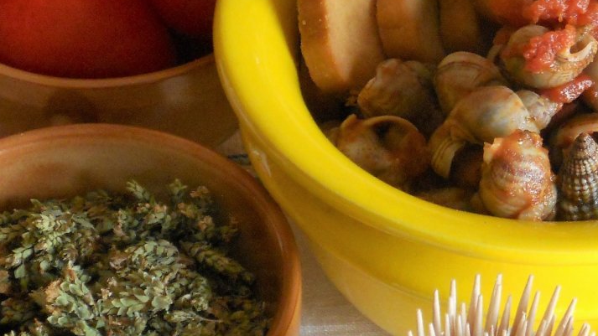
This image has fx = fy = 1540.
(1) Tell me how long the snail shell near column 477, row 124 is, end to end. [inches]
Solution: 1.1 in
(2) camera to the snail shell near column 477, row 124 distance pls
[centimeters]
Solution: 40.4 cm
